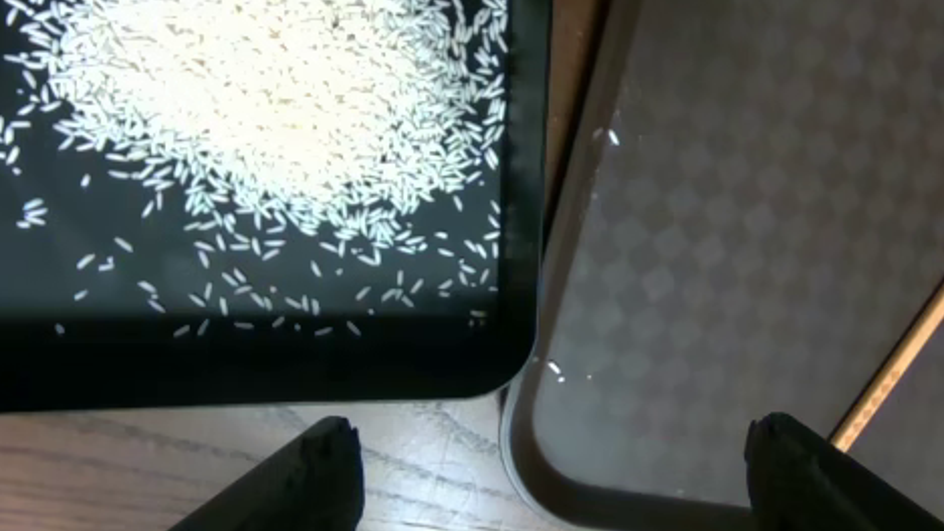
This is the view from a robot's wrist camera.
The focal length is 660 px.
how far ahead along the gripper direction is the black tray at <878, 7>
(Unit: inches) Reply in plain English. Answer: Counting only the direction the gripper points, the black tray at <878, 7> is ahead of the jaw tips by 8.1 inches.
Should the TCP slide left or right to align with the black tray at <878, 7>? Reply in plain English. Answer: To center on the black tray at <878, 7>, the arm must translate right.
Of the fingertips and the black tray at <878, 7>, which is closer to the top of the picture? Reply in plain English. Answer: The black tray at <878, 7> is closer to the top edge than the fingertips.
